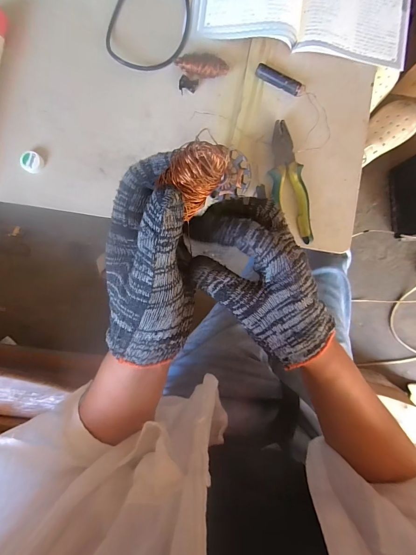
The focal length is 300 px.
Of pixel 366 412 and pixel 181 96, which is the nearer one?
pixel 366 412

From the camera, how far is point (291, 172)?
0.457 meters

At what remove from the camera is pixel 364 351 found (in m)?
0.894

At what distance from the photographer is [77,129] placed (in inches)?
19.01

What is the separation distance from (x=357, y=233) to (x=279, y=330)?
801 millimetres

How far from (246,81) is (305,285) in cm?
41.1

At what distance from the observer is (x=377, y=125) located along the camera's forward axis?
76.7 centimetres

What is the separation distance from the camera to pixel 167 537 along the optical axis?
0.179 m

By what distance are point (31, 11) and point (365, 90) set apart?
1.790ft

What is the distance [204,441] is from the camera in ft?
0.794

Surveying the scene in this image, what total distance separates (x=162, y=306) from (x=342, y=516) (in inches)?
8.54

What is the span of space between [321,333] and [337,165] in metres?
0.351

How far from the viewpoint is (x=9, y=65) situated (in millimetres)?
459

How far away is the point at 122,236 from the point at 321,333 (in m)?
0.164

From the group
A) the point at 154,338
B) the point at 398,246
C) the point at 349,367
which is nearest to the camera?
the point at 154,338

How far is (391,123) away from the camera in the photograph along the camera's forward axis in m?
0.745

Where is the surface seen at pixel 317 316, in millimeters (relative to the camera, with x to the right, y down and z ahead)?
(84, 30, 228)

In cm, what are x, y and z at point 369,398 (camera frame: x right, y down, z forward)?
(15.0, 11.2, 27.5)

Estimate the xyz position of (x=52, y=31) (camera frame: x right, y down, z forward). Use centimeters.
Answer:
(-24.4, -38.7, 46.4)

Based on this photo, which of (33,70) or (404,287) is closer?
(33,70)

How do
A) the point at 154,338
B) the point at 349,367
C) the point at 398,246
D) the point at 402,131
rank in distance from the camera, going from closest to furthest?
the point at 154,338 → the point at 349,367 → the point at 402,131 → the point at 398,246

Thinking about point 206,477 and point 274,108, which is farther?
point 274,108

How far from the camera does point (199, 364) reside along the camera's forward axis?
1.605 feet
